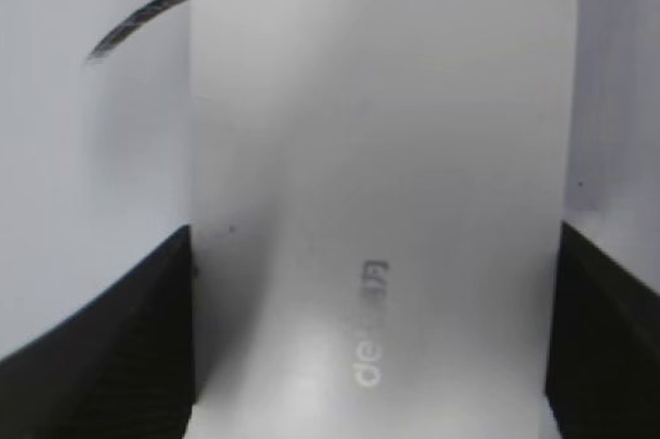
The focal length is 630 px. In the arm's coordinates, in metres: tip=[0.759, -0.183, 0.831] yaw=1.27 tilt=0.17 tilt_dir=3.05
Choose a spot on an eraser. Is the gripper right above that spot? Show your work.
Eraser: at (379, 132)
Where the gripper would land: (369, 264)
Offset right in the image ≈ 0.002 m
Offset up in the image ≈ 0.029 m
Image right, in the arm's axes = (cos(yaw), sin(yaw)) = (cos(1.27), sin(1.27)) = (0.296, 0.955)
Image up, in the arm's axes = (-sin(yaw), cos(yaw)) = (-0.955, 0.296)
Move = offset right * image right + offset up * image up = 0.002 * (0.296, 0.955) + 0.029 * (-0.955, 0.296) = (-0.027, 0.010) m
Target = tip + move = (0.759, -0.183) + (-0.027, 0.010) = (0.732, -0.173) m
Length of the move = sqrt((-0.027)^2 + 0.010^2) = 0.029 m
Lined up (within 0.02 m)? 0.029 >= 0.02, so no
